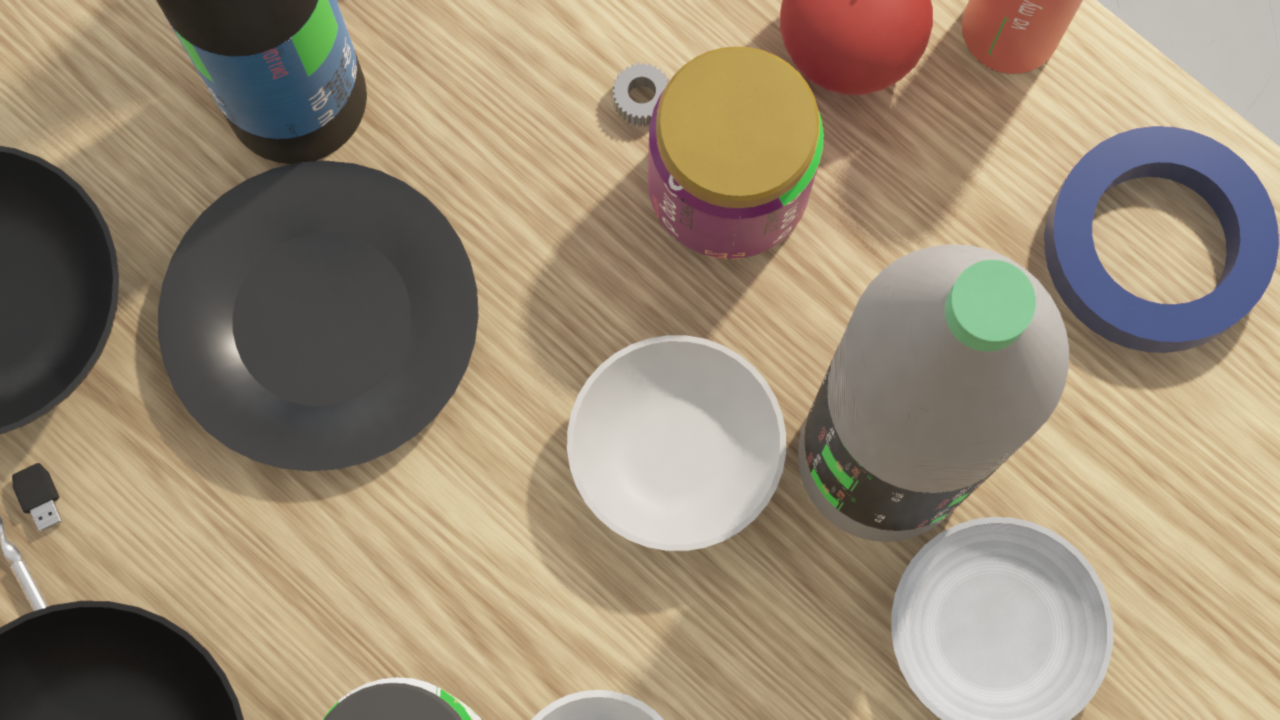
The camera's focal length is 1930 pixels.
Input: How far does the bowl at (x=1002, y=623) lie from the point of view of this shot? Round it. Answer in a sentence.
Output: The photo places the bowl at (x=1002, y=623) at a depth of 96 cm.
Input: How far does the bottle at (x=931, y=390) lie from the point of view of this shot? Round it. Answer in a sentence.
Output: The photo places the bottle at (x=931, y=390) at a depth of 73 cm.
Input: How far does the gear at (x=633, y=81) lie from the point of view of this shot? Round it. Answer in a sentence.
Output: The photo places the gear at (x=633, y=81) at a depth of 102 cm.
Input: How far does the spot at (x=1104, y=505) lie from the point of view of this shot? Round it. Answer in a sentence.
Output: The photo places the spot at (x=1104, y=505) at a depth of 98 cm.
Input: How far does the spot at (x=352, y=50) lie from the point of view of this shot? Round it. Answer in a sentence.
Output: The photo places the spot at (x=352, y=50) at a depth of 98 cm.
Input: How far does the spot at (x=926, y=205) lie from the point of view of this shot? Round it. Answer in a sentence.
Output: The photo places the spot at (x=926, y=205) at a depth of 102 cm.
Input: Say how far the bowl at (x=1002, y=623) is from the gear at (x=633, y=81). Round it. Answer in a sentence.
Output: The actual distance between the bowl at (x=1002, y=623) and the gear at (x=633, y=81) is close to 34 cm.
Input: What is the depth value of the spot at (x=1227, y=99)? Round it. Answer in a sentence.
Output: Seen from the camera, the spot at (x=1227, y=99) lies at a depth of 174 cm.
